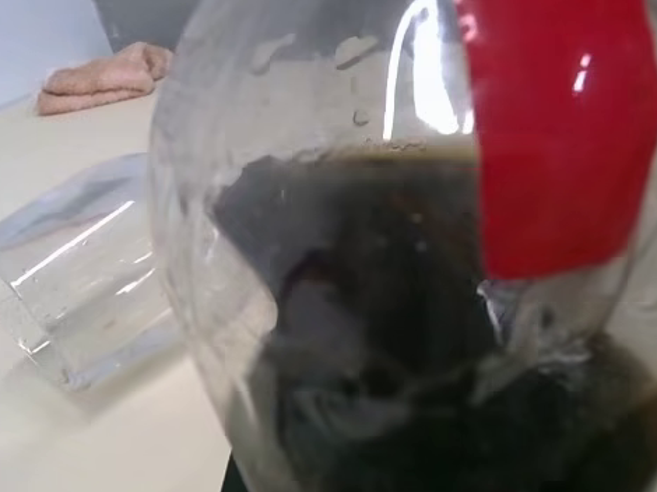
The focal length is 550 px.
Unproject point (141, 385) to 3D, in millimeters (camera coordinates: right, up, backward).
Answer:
(-69, -52, -206)

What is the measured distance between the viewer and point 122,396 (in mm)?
203

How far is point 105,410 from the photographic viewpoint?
0.199 m

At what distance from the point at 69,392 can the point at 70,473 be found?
0.041 metres

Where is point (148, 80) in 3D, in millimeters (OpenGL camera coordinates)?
(-190, 176, -607)

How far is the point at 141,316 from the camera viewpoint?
0.730 feet

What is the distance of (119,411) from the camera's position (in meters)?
0.197

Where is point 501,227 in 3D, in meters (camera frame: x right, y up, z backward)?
(0.038, 0.004, -0.120)

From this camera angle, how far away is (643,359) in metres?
0.096

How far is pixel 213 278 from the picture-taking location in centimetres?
12.5

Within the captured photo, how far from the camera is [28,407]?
20.8 centimetres

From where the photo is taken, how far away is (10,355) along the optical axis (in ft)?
0.781

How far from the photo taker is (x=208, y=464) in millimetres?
169
